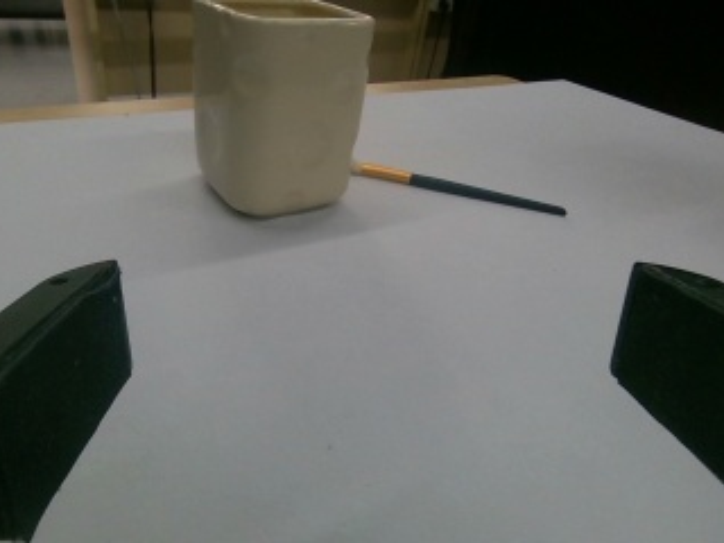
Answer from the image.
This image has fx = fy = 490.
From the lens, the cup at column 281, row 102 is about 24.3 cm away.
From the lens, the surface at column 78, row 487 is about 14.4 cm away.
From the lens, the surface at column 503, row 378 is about 21.5 cm away.
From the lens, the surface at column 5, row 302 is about 20.1 cm away.
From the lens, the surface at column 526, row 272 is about 28.8 cm away.
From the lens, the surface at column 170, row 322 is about 20.8 cm away.
